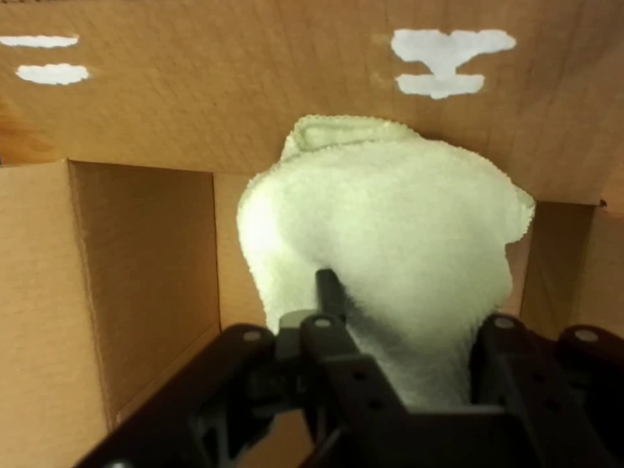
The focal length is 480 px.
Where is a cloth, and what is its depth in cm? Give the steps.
Location: (381, 205)
Endpoints: (239, 202), (499, 303)
Size in the image = √((499 − 239)² + (303 − 202)²) = 279 px
Actual size ≈ 9.5 cm
Distance from the camera = focal length × actual size ÷ size in the image = 480 × 9.5 ÷ 279 = 16.3 cm
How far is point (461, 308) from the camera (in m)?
0.142
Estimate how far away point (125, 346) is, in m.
0.352
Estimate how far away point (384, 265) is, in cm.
15.1
